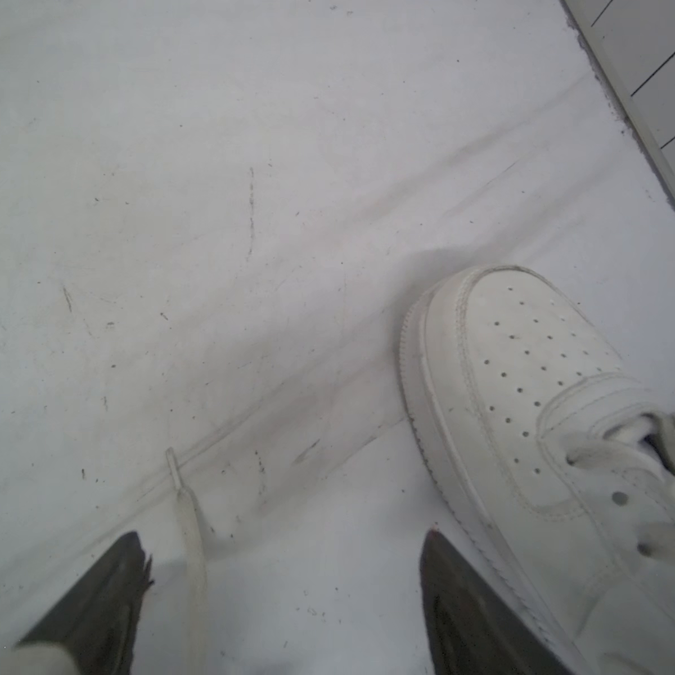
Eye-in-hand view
**Question:** Which way should the end effector shift to line up with the shoe at 566,469, left or right? Reply in plain English.
**Answer:** That's right.

**Question:** how much further forward from the gripper tips to the shoe at 566,469
[centimeters] Reply in plain English.
**Answer:** Estimated 3.6 cm.

